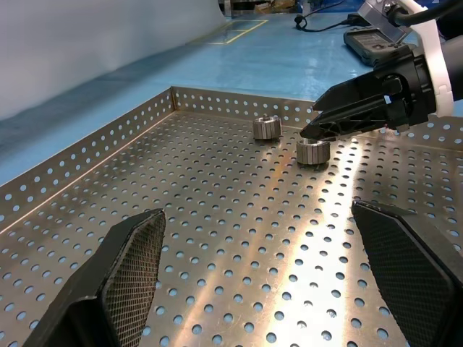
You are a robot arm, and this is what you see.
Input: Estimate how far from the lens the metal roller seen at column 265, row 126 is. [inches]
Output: Looks like 13.5 in.
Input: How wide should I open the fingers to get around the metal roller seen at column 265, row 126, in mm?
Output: Around 33 mm across.
